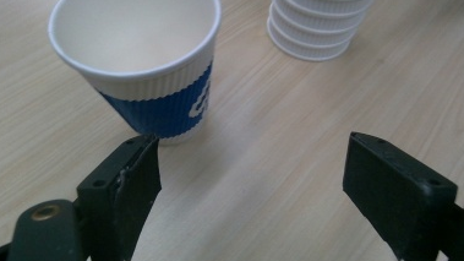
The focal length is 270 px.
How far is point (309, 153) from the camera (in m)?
0.191
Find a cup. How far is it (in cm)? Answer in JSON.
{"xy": [131, 32], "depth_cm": 16.0}
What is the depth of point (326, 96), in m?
0.216
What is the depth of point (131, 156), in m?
0.080
